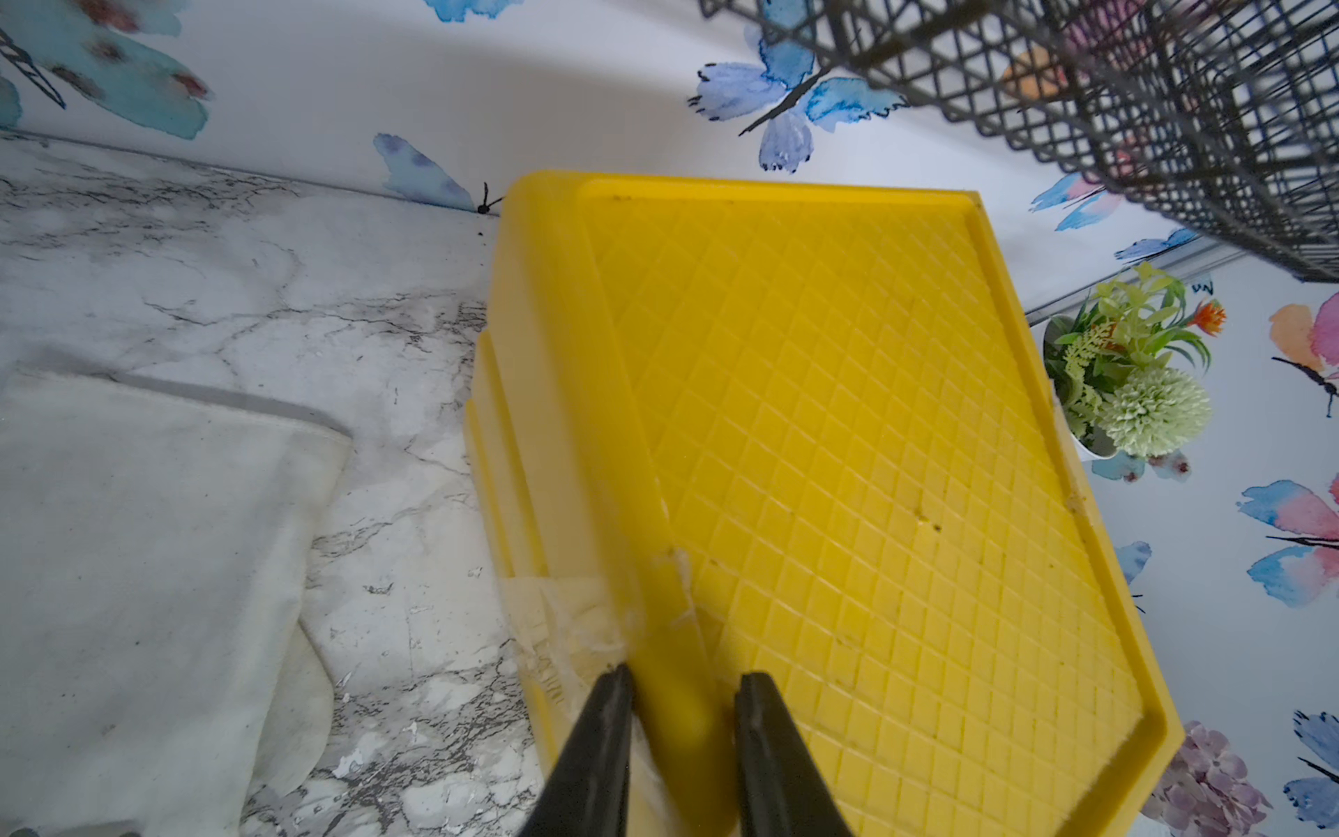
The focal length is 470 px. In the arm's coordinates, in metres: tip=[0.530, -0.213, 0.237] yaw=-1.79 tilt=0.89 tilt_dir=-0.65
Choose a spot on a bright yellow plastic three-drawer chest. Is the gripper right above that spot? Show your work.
Bright yellow plastic three-drawer chest: pixel (833, 434)
Spot straight below the gripper: (676, 693)
Error right in the picture ≈ 0.046 m
Error up in the picture ≈ 0.056 m
Picture right, in the arm's axes = (cos(yaw), sin(yaw)) = (cos(-1.79), sin(-1.79)) = (-0.217, -0.976)
Picture up, in the arm's axes = (-sin(yaw), cos(yaw)) = (0.976, -0.217)
Move = error right × picture right + error up × picture up = 0.046 × (-0.217, -0.976) + 0.056 × (0.976, -0.217) = (0.045, -0.057) m
New position = tip + move = (0.530, -0.213) + (0.045, -0.057) = (0.575, -0.270) m
Distance to move = √(0.045² + (-0.057)²) = 0.073 m
Lined up (within 0.02 m)? 0.073 ≥ 0.02, so no
